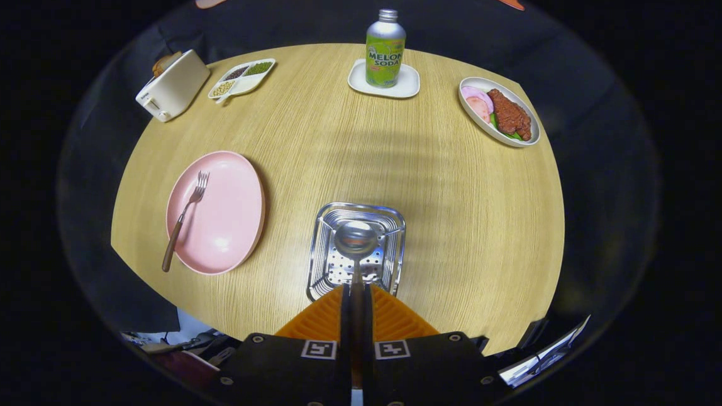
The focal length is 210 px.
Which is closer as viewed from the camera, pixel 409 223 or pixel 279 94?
pixel 409 223

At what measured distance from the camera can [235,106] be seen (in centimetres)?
31.6

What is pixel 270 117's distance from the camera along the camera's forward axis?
0.305 m

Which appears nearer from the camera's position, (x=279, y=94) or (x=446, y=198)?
(x=446, y=198)

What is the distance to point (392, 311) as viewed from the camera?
4.00 inches

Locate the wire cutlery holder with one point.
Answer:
(327, 269)

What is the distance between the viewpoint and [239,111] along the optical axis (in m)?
0.312

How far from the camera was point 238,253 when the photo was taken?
0.239 m

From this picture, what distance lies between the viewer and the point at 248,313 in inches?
8.63

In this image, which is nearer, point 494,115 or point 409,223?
point 409,223

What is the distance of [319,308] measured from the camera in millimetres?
105

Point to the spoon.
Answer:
[356,241]

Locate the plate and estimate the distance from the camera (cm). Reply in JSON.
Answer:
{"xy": [234, 220], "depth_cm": 25.4}

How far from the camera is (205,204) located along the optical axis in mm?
259

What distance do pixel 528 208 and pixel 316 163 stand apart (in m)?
0.355

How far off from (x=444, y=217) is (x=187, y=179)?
0.402m

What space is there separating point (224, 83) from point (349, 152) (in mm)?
389

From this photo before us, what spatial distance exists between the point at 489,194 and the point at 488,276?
5.45 inches

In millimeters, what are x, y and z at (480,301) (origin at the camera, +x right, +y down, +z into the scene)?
(169, 158, 223)

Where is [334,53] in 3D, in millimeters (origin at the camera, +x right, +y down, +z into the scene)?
(-61, -405, 359)
